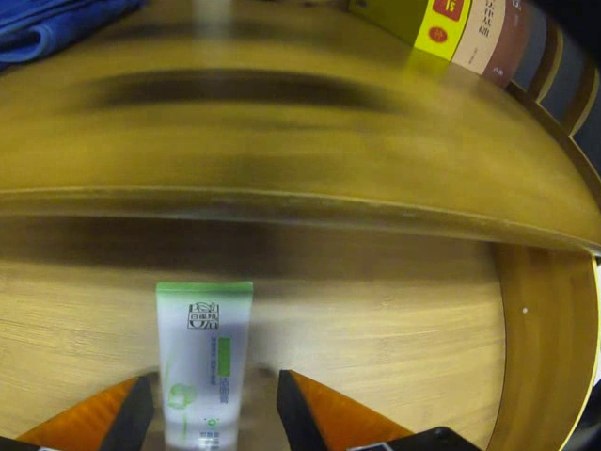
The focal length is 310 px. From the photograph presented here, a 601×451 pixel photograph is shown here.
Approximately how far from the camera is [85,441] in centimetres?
5.3

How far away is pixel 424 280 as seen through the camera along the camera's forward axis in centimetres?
18.2

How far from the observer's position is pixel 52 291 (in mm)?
129

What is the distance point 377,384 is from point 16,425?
237mm

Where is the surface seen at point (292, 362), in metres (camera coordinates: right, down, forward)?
(-0.001, 0.083, 0.150)

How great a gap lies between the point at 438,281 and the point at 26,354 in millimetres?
261

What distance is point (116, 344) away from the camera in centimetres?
12.9

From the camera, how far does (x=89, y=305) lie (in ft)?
0.434

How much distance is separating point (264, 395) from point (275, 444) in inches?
1.56

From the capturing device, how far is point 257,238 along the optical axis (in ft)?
0.541

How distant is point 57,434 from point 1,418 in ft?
0.454

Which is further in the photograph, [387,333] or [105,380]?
[387,333]

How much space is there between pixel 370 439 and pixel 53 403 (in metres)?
0.172

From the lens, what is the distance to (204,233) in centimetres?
15.9

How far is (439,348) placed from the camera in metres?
0.172

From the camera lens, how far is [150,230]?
0.153 metres

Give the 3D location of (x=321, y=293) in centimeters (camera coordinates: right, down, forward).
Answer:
(1.2, 4.1, 16.4)

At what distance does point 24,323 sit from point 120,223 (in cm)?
9.4

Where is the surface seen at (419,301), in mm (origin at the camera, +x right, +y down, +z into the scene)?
(76, 50, 177)

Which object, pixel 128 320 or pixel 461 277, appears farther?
pixel 461 277

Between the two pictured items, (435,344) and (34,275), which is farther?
(435,344)
